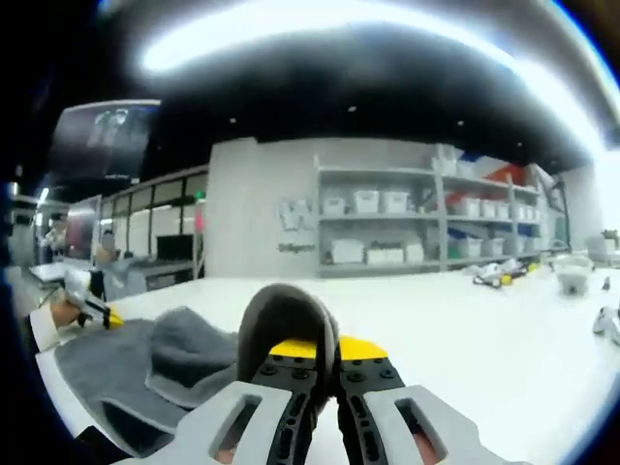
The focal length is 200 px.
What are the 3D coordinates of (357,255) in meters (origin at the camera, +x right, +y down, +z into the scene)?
(0.415, 0.167, 2.440)

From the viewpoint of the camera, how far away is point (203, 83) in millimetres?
1601

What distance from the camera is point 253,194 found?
2785mm

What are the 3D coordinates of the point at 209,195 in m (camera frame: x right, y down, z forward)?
(-1.656, -0.673, 2.627)

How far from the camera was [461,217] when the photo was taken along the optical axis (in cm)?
218.9

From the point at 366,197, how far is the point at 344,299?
1653 millimetres

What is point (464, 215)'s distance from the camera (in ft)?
7.53

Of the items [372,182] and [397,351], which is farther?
[372,182]

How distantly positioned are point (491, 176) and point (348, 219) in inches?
122.63

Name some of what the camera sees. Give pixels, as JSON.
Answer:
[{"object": "towel", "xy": [145, 363]}]

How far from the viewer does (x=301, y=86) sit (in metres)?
1.95

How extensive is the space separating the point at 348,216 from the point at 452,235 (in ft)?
6.15

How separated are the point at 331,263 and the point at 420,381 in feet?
7.33

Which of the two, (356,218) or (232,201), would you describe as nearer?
(356,218)

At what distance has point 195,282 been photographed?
3.184 feet

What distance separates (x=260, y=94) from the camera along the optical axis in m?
2.01

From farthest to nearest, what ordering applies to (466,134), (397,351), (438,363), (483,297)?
(466,134) > (483,297) > (397,351) > (438,363)

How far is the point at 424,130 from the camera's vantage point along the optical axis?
2.54 meters
